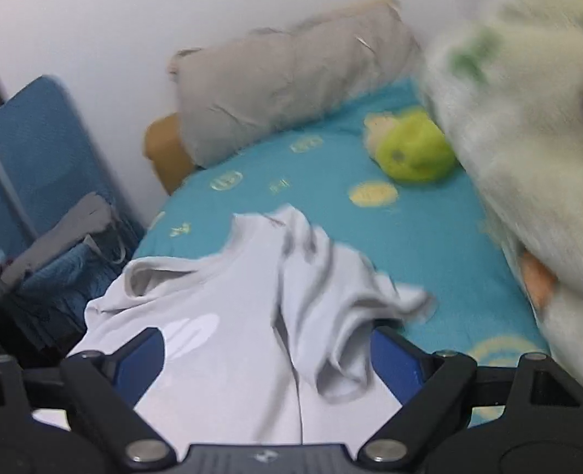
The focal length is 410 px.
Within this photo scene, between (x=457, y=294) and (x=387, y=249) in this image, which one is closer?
(x=457, y=294)

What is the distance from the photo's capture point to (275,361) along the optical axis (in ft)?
1.07

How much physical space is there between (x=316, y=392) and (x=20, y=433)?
264mm

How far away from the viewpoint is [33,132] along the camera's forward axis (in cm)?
114.8

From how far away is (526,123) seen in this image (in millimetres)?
190

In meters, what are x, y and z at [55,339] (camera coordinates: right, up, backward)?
(-0.690, -0.303, -1.018)

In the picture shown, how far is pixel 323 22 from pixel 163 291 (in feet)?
2.87

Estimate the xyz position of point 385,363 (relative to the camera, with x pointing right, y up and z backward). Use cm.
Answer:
(3.0, -3.9, -12.0)

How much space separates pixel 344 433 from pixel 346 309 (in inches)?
3.68

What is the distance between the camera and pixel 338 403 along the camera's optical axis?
0.29 m

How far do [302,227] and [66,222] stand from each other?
1.00 meters

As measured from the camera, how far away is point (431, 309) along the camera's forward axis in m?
0.35

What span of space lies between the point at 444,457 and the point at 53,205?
4.813 feet

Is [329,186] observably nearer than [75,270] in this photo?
Yes

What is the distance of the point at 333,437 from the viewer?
0.880 ft

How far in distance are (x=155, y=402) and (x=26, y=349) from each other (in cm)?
65.8

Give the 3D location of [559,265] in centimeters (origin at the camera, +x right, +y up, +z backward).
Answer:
(13.4, -1.4, -17.0)

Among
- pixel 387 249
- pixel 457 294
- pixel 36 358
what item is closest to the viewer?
pixel 457 294

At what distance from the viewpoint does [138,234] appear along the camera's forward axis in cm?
128.4

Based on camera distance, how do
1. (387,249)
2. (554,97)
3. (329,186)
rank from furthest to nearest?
(329,186), (387,249), (554,97)

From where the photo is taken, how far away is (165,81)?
117.1cm

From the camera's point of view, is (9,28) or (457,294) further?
(9,28)

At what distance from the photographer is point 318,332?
1.081 ft
